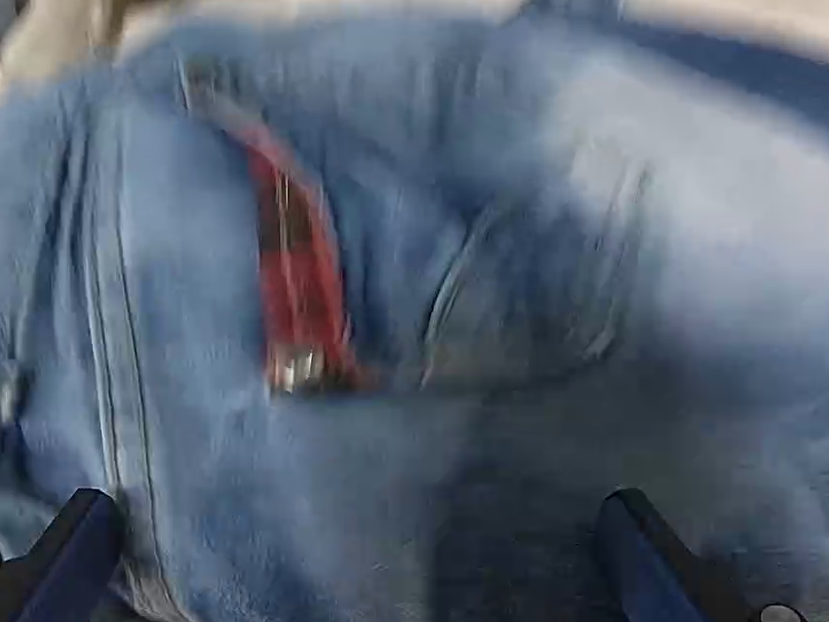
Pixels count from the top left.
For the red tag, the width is 0.017 m.
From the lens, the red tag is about 0.122 m away.
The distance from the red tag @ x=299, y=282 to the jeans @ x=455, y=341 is 0.034 m.
